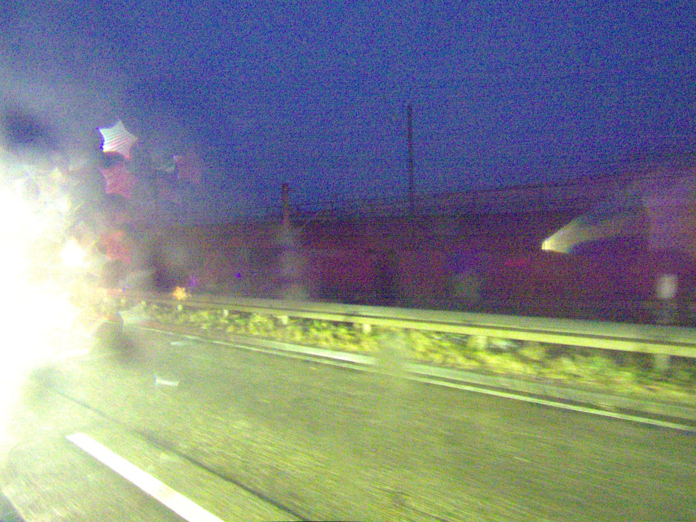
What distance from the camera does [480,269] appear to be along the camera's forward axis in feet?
82.8

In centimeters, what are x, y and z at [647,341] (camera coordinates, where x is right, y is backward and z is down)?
(310, -476, 81)

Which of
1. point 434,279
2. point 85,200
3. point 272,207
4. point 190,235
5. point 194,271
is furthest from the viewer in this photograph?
point 194,271

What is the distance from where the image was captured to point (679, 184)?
19.6 m

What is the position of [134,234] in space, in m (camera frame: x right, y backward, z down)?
(-17.41, -34.15, -2.13)

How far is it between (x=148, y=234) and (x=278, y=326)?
28.2 meters

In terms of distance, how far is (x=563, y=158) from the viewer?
22152 millimetres

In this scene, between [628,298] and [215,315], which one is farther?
[628,298]

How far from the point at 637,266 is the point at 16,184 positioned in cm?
2613

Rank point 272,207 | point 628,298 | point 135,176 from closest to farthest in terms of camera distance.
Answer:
1. point 628,298
2. point 272,207
3. point 135,176

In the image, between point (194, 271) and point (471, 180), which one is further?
point (194, 271)

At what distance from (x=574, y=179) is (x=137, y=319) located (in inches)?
812

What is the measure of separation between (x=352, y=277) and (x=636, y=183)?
57.1 ft

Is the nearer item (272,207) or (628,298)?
(628,298)

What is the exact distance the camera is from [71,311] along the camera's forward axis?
1307cm

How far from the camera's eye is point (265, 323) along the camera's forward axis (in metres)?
9.06

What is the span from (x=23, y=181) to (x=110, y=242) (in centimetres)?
2558

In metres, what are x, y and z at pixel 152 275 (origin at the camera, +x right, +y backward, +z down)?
(-24.57, -52.78, 1.80)

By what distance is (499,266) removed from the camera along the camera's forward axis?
24618mm

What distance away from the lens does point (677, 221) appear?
533 inches

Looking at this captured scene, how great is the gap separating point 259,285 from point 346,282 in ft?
35.5

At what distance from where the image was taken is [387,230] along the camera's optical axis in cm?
1981

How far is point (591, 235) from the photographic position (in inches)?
609
